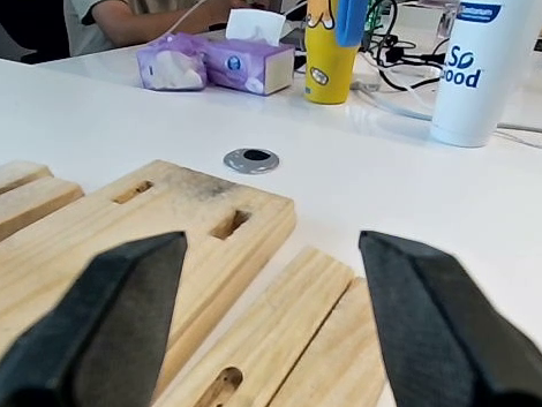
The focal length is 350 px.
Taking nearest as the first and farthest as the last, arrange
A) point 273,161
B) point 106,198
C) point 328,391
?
point 328,391 → point 106,198 → point 273,161

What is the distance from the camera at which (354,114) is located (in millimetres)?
509

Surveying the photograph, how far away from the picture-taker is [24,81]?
57.9cm

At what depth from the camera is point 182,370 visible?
15.7 cm

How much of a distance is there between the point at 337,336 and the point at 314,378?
26mm

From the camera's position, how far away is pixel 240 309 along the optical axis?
19.6 cm

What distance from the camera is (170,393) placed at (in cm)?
13.5

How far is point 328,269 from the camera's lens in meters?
0.20

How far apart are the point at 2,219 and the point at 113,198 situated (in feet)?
0.23

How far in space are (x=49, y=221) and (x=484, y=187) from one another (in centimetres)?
36.4

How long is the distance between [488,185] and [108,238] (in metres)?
0.34

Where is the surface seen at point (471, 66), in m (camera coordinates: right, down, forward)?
(0.208, -0.142, 0.383)

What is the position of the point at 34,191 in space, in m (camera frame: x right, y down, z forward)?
(-0.177, -0.008, 0.258)

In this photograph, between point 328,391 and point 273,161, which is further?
point 273,161

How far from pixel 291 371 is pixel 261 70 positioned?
1.628 ft

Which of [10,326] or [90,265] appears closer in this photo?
[90,265]

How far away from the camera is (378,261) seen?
0.293 feet

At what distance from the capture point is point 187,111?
1.620ft

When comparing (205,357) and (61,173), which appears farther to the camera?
(61,173)

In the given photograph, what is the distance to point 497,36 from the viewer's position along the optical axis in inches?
14.16

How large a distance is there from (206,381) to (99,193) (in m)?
0.17

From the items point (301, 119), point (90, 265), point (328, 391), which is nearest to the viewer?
point (90, 265)

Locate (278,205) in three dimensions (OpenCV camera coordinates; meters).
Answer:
(0.005, 0.002, 0.248)
